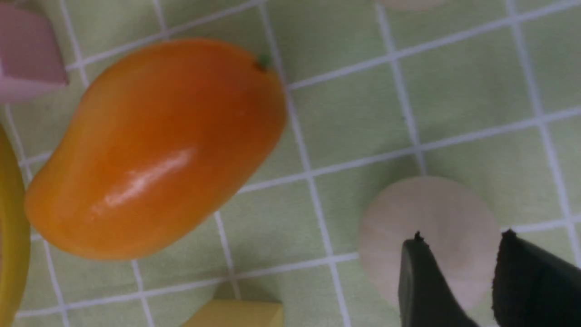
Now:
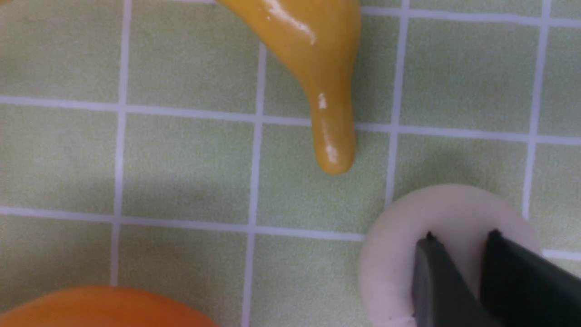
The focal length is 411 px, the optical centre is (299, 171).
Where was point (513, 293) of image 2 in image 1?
on the gripper
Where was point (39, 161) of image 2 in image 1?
[108, 17]
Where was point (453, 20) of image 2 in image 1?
out of view
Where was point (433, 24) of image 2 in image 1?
out of view
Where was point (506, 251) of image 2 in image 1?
on the gripper
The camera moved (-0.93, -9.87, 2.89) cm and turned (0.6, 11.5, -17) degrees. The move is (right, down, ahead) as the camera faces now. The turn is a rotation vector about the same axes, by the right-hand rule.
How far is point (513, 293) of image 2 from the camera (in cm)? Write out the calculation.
In image 1: it moves with the camera, so can't triangulate
Depth ~ 9.2 cm
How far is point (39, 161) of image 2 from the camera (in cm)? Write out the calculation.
In image 1: (108, 17)
Lens distortion: small
Without the rotation = (108, 17) rotated by (-0.6, -11.5, 17) degrees = (60, -62)
Parallax in y = -62 - 161 = -223 px
Pixels from centre = -62 - 171 = -233 px
Depth = (focal length * move down - pixels from centre * move ahead) / parallax = (411 * (-9.87) - (-233) * 2.89) / (-223) = (-4056.57 - (-673.37)) / (-223) = -3383.2 / (-223) = 15.2 cm
